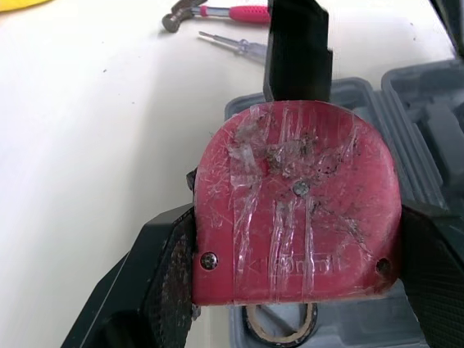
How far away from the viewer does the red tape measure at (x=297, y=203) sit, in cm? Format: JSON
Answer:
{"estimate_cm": 8.8}
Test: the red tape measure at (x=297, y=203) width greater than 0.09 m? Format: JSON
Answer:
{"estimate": false}
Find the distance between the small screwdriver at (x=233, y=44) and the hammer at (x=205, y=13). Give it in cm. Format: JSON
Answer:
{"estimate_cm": 7.3}
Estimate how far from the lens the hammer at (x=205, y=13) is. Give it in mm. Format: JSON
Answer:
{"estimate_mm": 374}
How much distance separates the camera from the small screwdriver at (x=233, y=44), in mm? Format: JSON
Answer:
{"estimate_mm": 338}
